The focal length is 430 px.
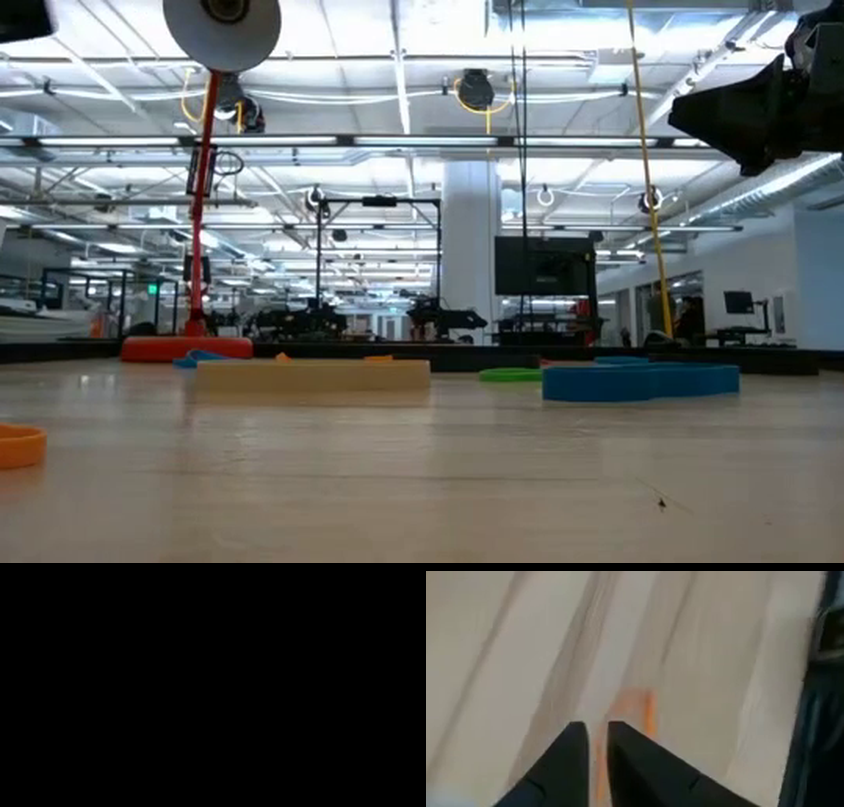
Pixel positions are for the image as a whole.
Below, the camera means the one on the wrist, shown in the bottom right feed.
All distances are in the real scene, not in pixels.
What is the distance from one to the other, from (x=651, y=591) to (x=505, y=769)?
6.30 inches

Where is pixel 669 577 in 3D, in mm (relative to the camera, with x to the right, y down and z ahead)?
(24, -82, 322)

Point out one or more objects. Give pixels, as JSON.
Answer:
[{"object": "orange band", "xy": [634, 715]}]

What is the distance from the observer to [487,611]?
26.1 centimetres

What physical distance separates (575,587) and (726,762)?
0.158 metres

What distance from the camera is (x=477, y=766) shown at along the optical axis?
244mm

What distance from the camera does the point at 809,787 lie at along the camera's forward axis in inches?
13.39

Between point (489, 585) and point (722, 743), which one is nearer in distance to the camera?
point (489, 585)

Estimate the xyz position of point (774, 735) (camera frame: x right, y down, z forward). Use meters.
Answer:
(0.097, 0.033, 0.336)

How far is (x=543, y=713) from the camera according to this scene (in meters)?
0.267

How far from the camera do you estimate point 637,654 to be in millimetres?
301

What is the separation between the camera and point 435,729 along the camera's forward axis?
23.7 cm

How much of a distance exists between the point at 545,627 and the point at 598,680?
0.162ft

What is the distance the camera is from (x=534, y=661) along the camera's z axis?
26.9 cm

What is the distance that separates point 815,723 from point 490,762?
23.9cm

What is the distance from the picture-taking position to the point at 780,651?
352mm

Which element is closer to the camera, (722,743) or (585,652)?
(585,652)

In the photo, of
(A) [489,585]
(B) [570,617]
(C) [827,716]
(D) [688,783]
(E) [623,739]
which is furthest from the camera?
(C) [827,716]
